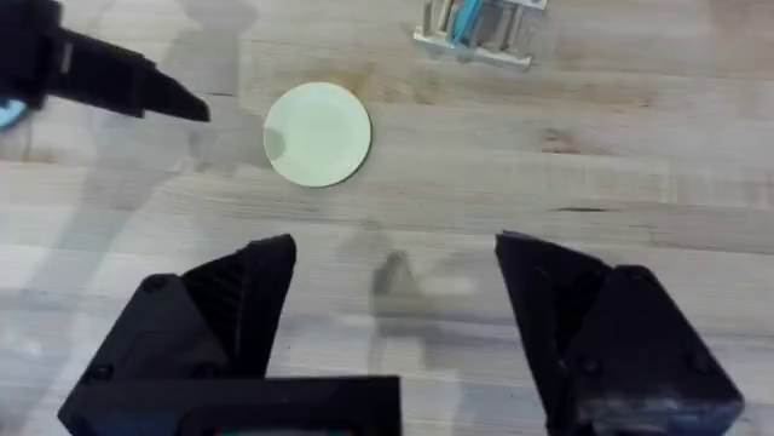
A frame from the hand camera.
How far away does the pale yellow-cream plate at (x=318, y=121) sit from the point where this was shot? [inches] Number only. 18.8
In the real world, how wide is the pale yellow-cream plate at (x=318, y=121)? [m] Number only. 0.116
